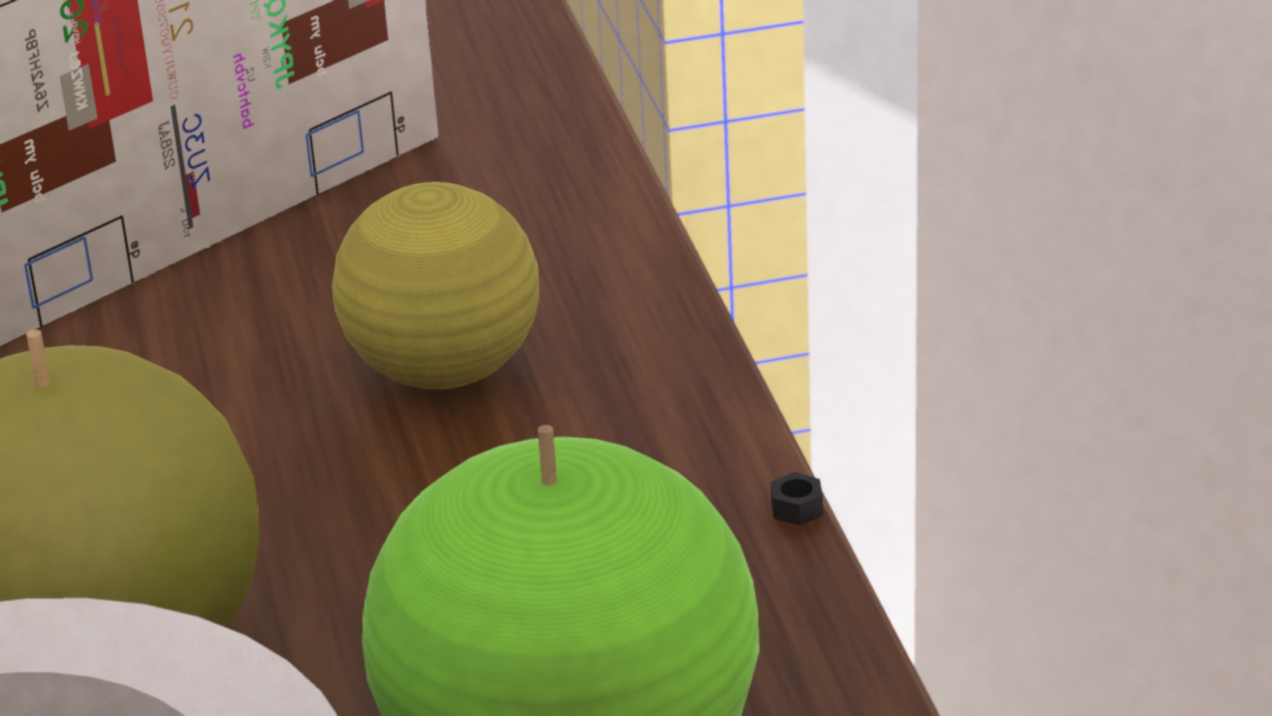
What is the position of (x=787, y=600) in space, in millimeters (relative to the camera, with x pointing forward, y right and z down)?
(538, 28, 45)

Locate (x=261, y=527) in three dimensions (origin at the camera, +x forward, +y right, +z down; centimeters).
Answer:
(56.6, -7.3, 3.3)

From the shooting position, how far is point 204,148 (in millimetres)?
646

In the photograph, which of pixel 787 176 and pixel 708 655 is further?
pixel 787 176

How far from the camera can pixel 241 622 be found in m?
0.540

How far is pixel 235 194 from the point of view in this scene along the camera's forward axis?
65.8cm

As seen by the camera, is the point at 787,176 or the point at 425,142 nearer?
the point at 425,142

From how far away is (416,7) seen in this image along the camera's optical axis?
2.221 ft

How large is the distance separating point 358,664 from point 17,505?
0.076 m

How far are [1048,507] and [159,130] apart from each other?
714 millimetres

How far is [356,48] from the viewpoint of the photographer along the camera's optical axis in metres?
0.668

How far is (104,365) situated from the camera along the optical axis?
505 millimetres

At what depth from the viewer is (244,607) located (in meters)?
0.544

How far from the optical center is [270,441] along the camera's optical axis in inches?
23.28

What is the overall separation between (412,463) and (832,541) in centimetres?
8.8

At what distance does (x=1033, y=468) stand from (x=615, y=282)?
2.234 ft

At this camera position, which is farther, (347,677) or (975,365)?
(975,365)
